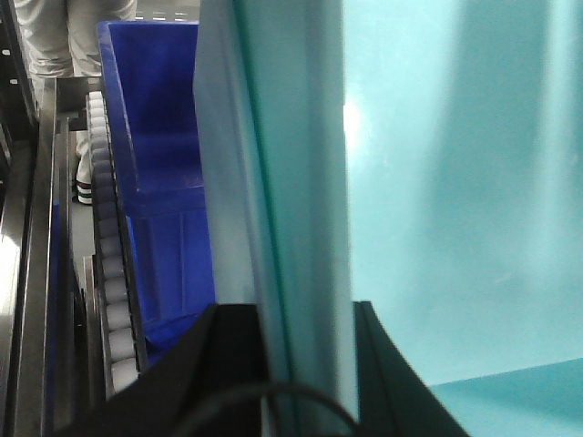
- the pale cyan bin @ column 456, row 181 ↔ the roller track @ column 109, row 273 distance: 448 mm
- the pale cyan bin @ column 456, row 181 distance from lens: 208 mm
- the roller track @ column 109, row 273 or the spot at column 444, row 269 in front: The spot at column 444, row 269
